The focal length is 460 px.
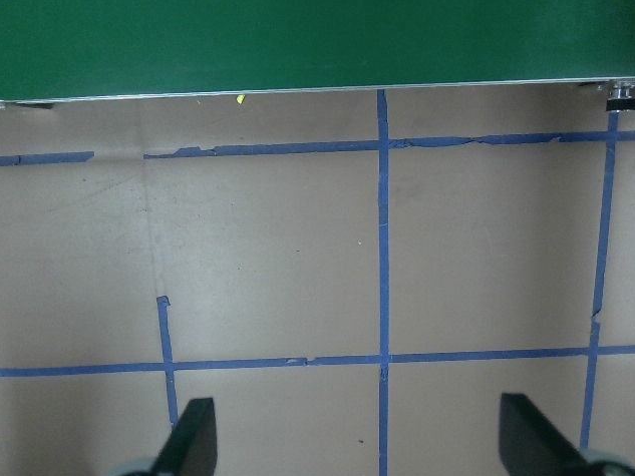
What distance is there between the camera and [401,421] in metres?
0.546

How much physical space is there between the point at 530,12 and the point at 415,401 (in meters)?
0.417

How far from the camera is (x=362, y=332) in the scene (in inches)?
20.67

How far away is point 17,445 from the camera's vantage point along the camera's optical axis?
555 mm

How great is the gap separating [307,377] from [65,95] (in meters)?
0.376

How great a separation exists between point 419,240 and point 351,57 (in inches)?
8.15

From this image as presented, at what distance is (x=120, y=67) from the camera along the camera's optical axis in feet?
1.302

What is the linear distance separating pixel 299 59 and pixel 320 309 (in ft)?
0.866

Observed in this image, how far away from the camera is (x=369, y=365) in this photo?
53.3 centimetres

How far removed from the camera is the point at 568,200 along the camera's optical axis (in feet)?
1.625

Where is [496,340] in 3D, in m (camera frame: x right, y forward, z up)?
(0.203, 0.526, -0.117)

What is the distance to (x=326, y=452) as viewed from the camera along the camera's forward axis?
1.818 ft

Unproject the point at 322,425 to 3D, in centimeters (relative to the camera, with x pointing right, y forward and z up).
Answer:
(0.6, 54.8, -22.2)

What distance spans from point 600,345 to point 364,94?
0.389m

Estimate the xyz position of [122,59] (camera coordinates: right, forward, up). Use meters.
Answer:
(-0.166, 0.396, 0.152)

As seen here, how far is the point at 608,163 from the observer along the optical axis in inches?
19.19

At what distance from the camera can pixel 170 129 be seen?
19.00 inches

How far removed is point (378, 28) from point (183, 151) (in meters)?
0.231
